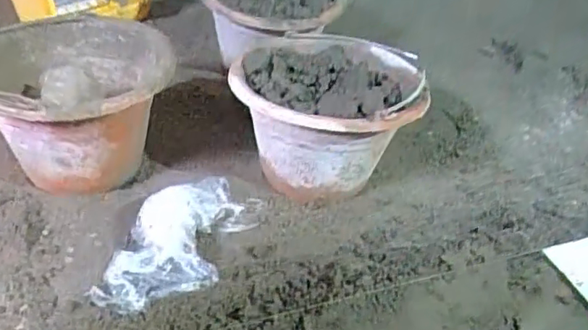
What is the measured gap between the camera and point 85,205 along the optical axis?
0.743m

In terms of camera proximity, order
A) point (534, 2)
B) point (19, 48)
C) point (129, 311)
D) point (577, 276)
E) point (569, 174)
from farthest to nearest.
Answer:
point (534, 2), point (569, 174), point (19, 48), point (577, 276), point (129, 311)

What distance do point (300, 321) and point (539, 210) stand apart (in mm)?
400

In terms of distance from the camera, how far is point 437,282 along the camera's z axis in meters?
0.679

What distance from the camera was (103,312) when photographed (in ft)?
2.085

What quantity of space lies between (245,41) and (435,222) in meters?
0.431

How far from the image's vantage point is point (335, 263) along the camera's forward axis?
2.316ft

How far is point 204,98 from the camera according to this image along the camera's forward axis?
918 millimetres

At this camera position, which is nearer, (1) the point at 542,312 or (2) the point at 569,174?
(1) the point at 542,312

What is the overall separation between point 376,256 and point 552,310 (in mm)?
207

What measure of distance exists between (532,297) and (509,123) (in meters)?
0.381

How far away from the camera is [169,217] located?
702 mm

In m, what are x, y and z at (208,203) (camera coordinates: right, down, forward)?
(-0.110, 0.050, 0.752)

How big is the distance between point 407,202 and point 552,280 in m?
0.216

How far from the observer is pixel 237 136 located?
35.05 inches

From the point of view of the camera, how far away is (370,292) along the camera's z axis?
660 mm

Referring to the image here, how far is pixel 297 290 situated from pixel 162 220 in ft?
0.597

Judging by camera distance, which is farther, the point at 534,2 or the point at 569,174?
the point at 534,2

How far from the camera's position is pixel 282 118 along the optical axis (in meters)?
0.681

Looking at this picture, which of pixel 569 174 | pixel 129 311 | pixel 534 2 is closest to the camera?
pixel 129 311

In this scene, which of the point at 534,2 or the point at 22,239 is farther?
the point at 534,2

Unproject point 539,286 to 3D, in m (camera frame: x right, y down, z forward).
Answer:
(0.290, 0.143, 0.685)

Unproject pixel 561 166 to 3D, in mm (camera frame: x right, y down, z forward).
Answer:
(418, 2, 905)
